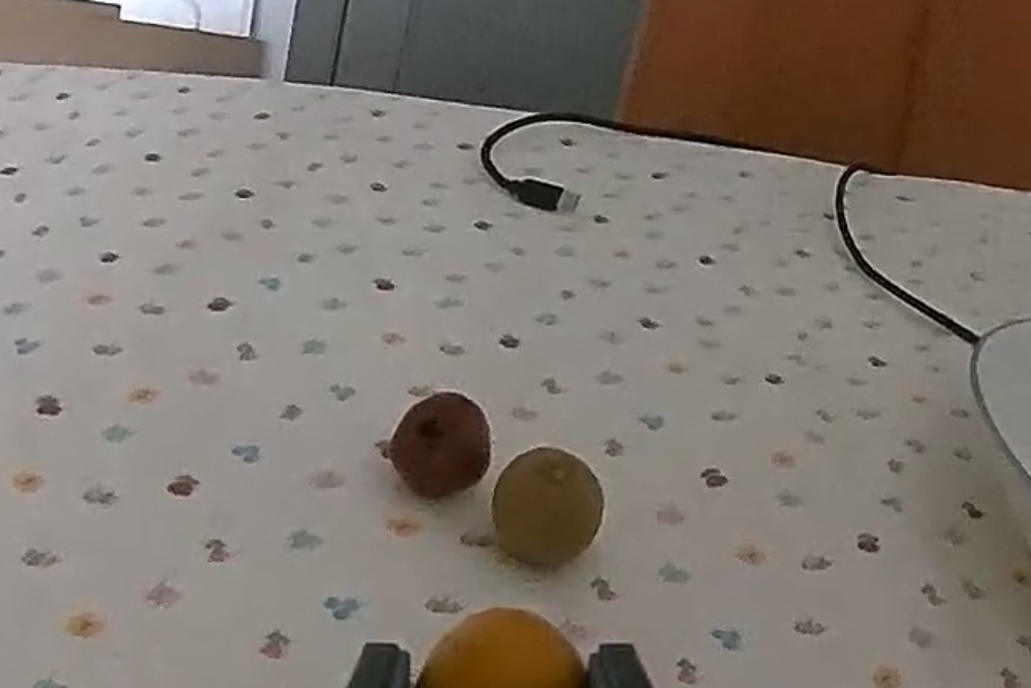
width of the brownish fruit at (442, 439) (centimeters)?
around 2.5 cm
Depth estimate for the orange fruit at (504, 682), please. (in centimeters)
around 14.1 cm
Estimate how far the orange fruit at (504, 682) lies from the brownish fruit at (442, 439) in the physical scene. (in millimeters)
around 145 mm
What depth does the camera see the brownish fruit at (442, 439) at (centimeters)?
around 28.4 cm
